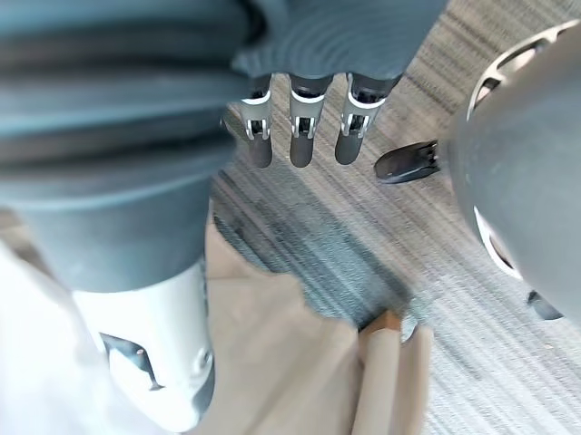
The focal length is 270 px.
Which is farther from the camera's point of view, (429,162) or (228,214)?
(228,214)

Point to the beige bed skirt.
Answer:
(300, 363)

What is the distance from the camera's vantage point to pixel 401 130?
550 millimetres

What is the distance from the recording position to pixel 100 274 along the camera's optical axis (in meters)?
0.058

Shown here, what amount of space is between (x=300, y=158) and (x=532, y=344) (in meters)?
0.649

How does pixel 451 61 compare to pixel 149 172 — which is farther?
pixel 451 61

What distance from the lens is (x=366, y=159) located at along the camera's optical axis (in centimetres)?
58.7

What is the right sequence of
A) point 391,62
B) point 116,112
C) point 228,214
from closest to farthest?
point 116,112 < point 391,62 < point 228,214

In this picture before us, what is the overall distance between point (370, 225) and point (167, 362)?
22.86 inches

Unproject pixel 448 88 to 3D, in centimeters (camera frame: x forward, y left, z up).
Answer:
(50.7, -30.8, 25.9)

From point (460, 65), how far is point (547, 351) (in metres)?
0.568

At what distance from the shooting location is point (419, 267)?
58.5 centimetres

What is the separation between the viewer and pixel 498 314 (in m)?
0.543

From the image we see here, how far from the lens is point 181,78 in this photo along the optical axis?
0.158 ft

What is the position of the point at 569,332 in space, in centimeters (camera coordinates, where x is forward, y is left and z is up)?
(50.2, -54.1, -19.8)

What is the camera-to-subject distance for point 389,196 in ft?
1.914

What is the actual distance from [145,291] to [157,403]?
3.9 cm

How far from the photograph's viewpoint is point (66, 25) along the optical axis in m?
0.038
